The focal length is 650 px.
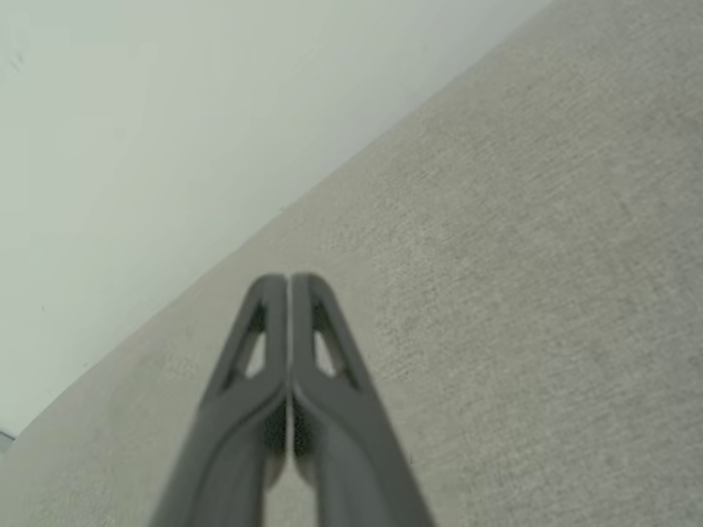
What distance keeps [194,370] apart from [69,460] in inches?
6.82

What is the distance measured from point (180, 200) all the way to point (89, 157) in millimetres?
117

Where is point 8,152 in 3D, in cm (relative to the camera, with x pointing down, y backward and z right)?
(-13.4, -72.6, -40.8)

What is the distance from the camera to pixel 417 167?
1.326ft

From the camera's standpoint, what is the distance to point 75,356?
94.8cm

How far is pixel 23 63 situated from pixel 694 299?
2.220 feet

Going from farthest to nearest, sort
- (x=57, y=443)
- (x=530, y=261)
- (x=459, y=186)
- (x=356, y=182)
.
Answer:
(x=57, y=443), (x=356, y=182), (x=459, y=186), (x=530, y=261)

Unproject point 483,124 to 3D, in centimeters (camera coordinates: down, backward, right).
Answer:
(-8.1, -38.2, 7.5)

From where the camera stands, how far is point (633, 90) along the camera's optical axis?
1.007ft

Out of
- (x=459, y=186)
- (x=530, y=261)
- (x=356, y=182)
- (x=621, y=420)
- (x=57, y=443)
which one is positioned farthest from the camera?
(x=57, y=443)

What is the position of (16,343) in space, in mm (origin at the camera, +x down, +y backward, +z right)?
(121, -938, -512)

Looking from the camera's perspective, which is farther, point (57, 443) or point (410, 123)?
point (57, 443)

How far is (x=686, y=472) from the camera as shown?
19.6 cm

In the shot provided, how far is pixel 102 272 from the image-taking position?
0.84 meters

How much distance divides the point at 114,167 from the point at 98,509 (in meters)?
0.43

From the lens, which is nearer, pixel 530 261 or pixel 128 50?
pixel 530 261

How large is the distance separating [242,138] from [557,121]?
0.45 meters

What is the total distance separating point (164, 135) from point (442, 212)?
0.46 metres

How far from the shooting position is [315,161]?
0.72m

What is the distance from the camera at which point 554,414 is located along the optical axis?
233 mm

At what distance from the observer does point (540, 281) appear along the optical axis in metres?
0.27

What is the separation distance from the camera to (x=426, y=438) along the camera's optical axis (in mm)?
264

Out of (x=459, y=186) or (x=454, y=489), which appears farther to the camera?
(x=459, y=186)
